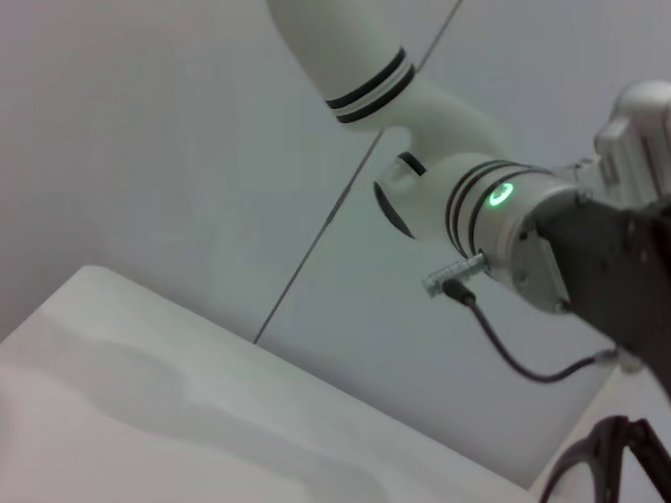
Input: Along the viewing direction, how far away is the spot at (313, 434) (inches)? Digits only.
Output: 24.1
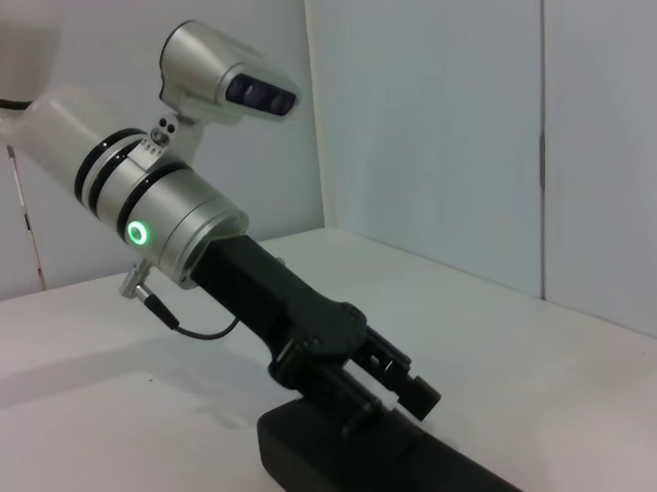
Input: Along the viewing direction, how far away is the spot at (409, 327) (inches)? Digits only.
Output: 21.1
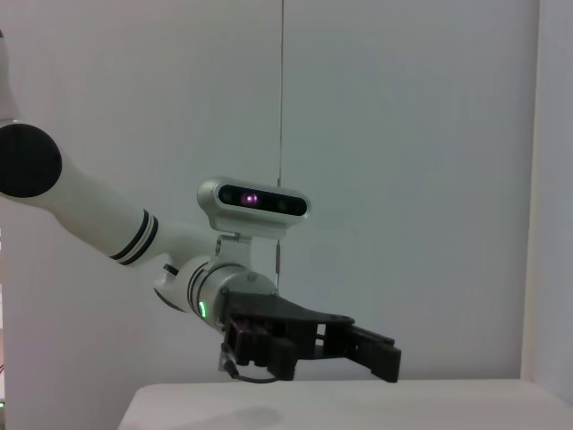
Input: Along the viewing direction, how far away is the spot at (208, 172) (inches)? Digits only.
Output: 28.8
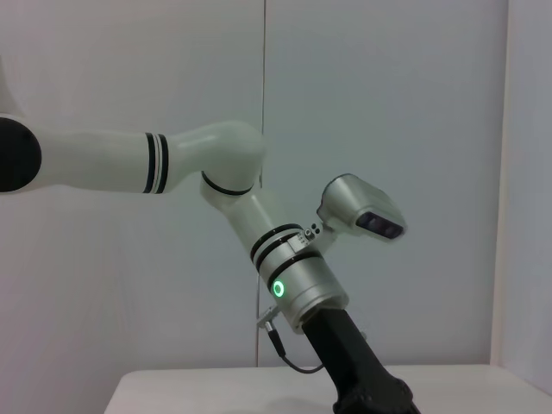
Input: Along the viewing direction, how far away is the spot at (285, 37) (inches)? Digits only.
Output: 28.9
